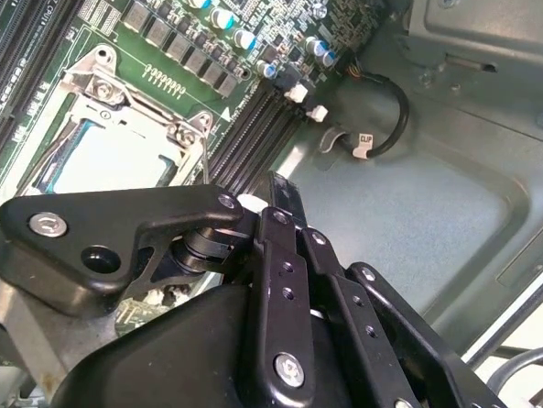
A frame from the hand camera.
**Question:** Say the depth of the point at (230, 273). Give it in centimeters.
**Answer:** Approx. 11 cm

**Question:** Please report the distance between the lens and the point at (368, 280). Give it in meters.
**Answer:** Approx. 0.11 m

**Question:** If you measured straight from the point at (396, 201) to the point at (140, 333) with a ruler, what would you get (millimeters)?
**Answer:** Approx. 146 mm

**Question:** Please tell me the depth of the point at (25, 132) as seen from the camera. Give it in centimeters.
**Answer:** Approx. 15 cm

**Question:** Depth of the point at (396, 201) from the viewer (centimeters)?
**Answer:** Approx. 18 cm

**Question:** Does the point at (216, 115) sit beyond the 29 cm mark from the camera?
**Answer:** No

